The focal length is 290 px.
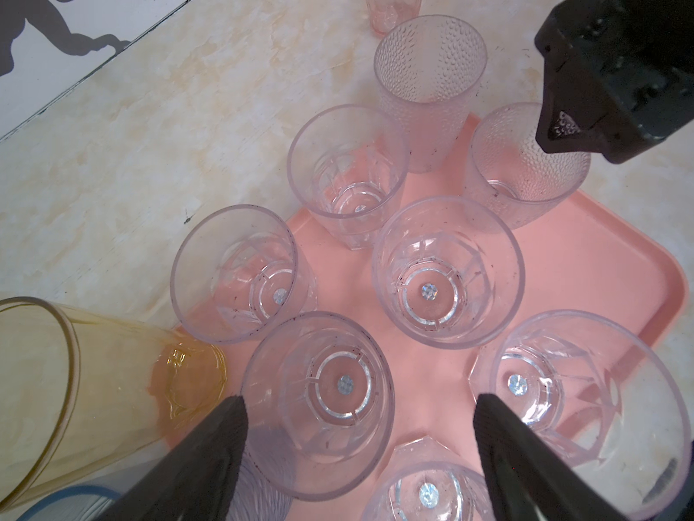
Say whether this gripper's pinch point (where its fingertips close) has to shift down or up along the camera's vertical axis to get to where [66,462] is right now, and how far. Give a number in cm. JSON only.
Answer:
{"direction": "down", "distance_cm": 3.1}

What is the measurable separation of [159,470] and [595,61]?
0.614ft

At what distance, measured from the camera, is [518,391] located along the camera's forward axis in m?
0.217

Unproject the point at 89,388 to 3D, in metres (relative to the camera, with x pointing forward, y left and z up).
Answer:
(0.131, 0.110, -0.051)

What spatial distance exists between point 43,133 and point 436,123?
19.83 inches

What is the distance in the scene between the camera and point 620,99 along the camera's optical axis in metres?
0.107

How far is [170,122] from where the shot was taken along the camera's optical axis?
0.358 m

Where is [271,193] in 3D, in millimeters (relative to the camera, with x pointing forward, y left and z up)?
(306, 79, 67)

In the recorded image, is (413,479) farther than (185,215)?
No

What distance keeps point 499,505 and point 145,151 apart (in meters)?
0.432

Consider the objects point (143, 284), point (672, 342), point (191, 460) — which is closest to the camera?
point (191, 460)

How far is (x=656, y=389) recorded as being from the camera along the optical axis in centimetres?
13.7

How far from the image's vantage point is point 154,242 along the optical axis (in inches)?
12.31

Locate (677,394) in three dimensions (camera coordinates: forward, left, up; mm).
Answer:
(129, -151, -57)

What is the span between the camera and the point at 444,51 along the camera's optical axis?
223 millimetres

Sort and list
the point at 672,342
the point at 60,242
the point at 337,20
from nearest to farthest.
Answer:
the point at 672,342, the point at 60,242, the point at 337,20

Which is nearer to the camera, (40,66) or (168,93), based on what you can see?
(168,93)

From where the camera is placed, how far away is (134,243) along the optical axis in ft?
1.040

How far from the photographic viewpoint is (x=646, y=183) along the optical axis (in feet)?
0.797

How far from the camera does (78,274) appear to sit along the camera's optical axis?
31.7cm

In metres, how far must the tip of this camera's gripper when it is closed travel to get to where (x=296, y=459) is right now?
0.096

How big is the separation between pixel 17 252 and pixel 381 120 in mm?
425

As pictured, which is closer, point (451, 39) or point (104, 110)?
point (451, 39)

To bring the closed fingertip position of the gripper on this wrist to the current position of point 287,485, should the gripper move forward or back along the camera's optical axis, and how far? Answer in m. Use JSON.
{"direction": "forward", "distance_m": 0.052}

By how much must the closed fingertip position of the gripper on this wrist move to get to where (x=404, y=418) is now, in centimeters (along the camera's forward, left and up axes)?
(13.0, -4.2, -6.6)

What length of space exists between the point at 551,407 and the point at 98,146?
1.753ft

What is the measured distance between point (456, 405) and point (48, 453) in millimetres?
226
